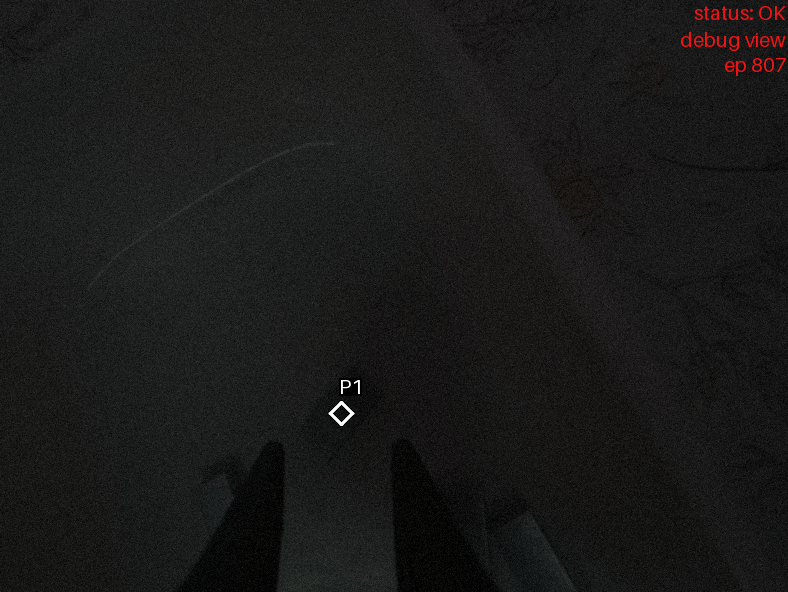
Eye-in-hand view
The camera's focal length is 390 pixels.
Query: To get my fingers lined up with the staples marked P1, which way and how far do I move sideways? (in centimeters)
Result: Right: 0.3 cm
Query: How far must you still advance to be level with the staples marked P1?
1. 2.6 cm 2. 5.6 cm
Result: 1
